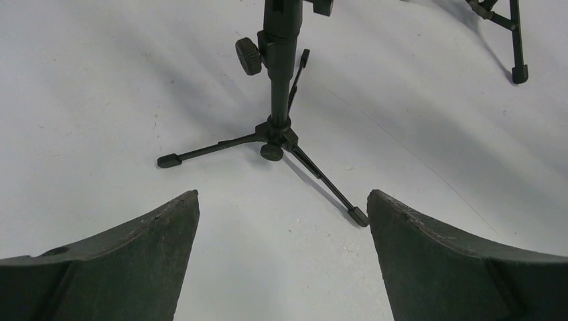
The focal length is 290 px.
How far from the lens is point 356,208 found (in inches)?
10.89

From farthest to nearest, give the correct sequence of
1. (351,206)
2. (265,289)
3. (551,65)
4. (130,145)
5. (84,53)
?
(551,65) > (84,53) > (130,145) > (351,206) > (265,289)

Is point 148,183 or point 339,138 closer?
point 148,183

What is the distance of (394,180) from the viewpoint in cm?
30.3

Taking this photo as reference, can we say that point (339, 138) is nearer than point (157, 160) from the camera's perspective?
No

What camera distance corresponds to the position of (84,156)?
297 mm

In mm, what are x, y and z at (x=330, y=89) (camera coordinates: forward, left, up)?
(341, -53, 84)

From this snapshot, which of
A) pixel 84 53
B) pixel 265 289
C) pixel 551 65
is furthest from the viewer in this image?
pixel 551 65

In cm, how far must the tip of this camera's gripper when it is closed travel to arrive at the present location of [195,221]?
4.5

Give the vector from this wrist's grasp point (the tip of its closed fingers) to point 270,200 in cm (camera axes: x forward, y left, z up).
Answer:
(14.0, 1.4, -2.1)

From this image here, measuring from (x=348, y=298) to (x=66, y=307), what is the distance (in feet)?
0.80

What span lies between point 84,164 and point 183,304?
0.572ft

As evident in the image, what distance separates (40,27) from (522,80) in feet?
1.96

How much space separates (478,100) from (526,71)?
0.226 feet

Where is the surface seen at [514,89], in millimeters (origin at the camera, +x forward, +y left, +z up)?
(354, -283, 88)

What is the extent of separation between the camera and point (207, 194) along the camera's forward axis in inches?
11.37

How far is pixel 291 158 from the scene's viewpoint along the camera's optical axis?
1.007ft

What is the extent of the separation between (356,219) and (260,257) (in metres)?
0.10

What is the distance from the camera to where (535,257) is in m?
0.06

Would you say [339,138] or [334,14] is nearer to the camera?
[339,138]

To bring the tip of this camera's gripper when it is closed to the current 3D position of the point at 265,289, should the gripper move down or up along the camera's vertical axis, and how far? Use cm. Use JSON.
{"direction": "down", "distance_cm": 9.7}

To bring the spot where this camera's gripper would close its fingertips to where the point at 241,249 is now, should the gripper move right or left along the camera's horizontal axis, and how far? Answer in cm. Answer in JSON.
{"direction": "left", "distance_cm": 4.0}

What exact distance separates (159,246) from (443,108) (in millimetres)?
344

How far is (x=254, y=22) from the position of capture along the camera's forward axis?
0.38 metres

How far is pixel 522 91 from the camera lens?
353mm

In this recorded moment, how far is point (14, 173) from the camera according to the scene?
0.29m

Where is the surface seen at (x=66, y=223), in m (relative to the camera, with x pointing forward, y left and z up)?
(0.272, 0.209, -0.059)
